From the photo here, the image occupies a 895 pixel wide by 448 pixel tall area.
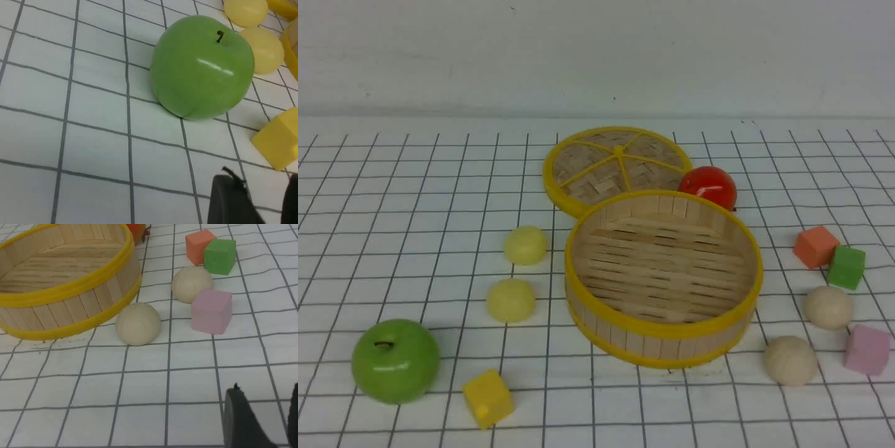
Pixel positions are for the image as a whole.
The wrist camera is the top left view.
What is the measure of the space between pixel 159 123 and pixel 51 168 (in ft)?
0.327

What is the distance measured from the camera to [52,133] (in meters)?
0.236

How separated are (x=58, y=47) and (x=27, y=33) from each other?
0.088 ft

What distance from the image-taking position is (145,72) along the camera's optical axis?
318 millimetres

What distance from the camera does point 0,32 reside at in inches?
10.77

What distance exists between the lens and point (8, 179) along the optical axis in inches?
7.98

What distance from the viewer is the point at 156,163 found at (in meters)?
0.259

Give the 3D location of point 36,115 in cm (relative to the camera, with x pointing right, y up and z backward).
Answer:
(-7.7, -0.3, -23.9)

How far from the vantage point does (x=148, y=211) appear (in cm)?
23.1

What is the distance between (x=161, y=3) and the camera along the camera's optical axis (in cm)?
40.8

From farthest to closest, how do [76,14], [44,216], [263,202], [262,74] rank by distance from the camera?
1. [262,74]
2. [76,14]
3. [263,202]
4. [44,216]

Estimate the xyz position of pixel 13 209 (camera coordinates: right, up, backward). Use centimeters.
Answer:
(-7.5, -5.4, -19.3)

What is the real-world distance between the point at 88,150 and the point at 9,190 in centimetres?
5.9

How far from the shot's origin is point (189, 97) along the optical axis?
10.65 inches

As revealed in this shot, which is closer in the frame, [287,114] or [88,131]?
[88,131]

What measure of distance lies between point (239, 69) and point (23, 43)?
166 millimetres

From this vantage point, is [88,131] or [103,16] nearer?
[88,131]
